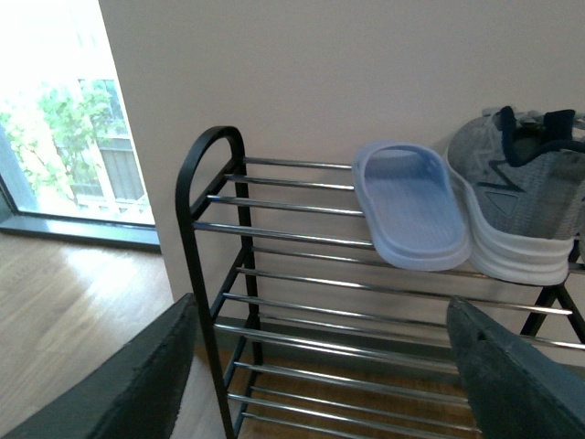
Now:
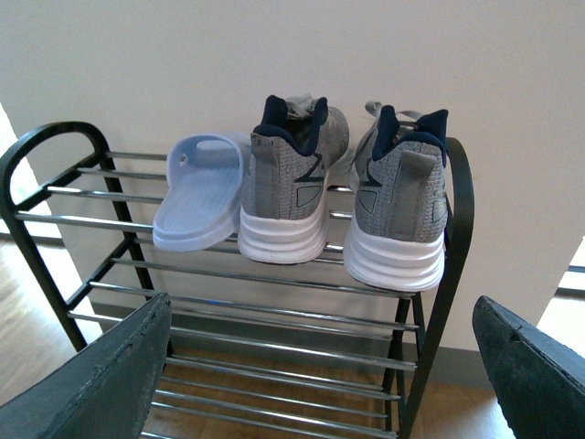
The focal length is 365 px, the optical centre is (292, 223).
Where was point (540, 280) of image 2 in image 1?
hidden
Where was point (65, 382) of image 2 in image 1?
on the gripper
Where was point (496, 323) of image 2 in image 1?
on the gripper
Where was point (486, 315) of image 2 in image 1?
on the gripper
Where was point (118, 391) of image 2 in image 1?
on the gripper
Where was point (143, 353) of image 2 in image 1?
on the gripper
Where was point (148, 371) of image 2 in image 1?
on the gripper
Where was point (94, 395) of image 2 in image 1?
on the gripper
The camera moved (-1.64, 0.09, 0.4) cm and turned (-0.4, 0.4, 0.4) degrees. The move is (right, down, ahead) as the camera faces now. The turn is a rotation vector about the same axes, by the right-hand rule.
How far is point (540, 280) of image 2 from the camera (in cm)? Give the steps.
Match in image 1: hidden, so can't triangulate
Estimated depth ≈ 57.5 cm
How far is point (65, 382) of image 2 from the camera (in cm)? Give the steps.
Match in image 1: it moves with the camera, so can't triangulate
Estimated depth ≈ 6.5 cm
